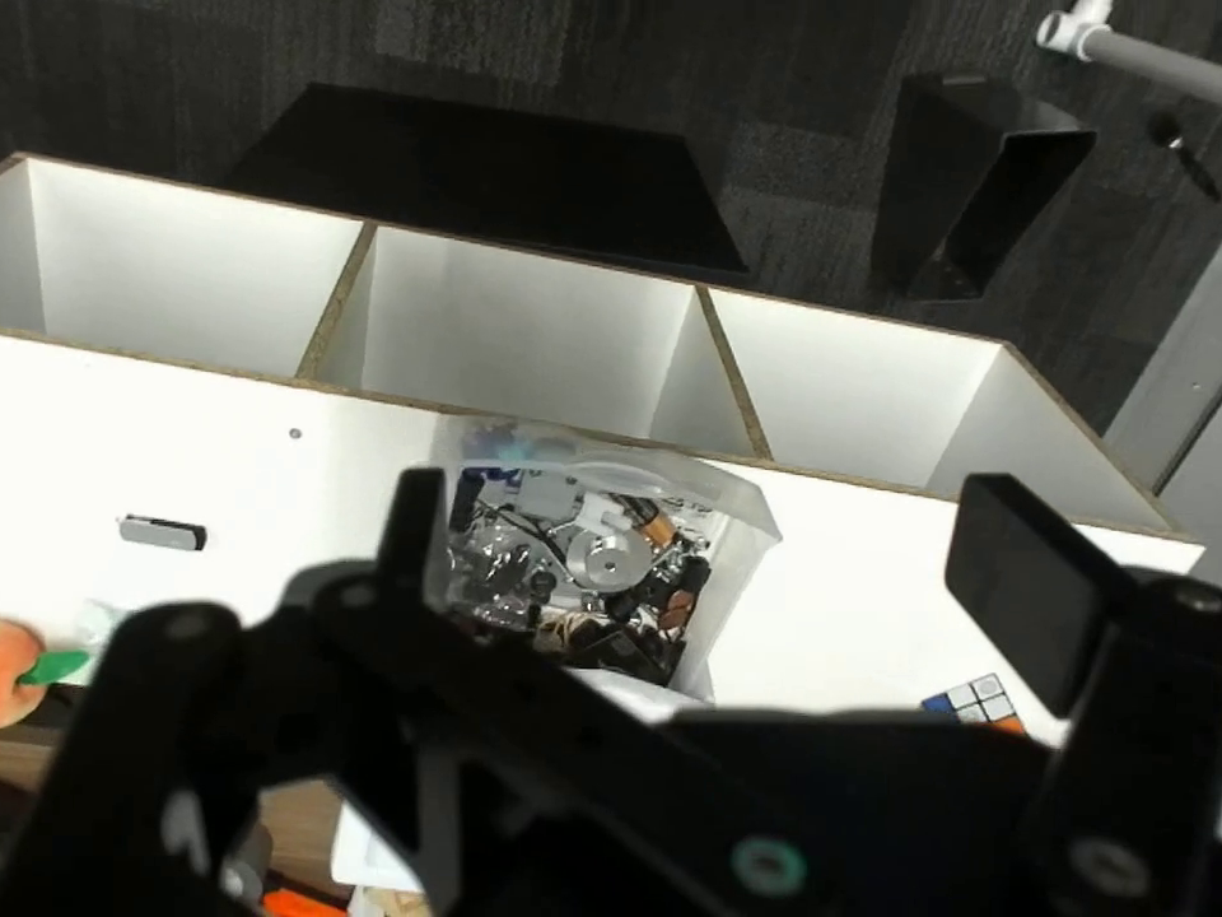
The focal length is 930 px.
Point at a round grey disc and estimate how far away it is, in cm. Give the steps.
Pixel: (607, 558)
Opposite edges: (566, 558), (651, 565)
Apparent size = sqrt((651 - 566)**2 + (565 - 558)**2) = 85 px
Actual size ~ 4.4 cm
Distance from the camera = focal length * actual size / apparent size = 930 * 4.4 / 85 = 48.1 cm
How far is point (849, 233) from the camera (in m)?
1.337
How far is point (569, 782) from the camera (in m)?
0.078
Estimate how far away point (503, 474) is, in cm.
45.2
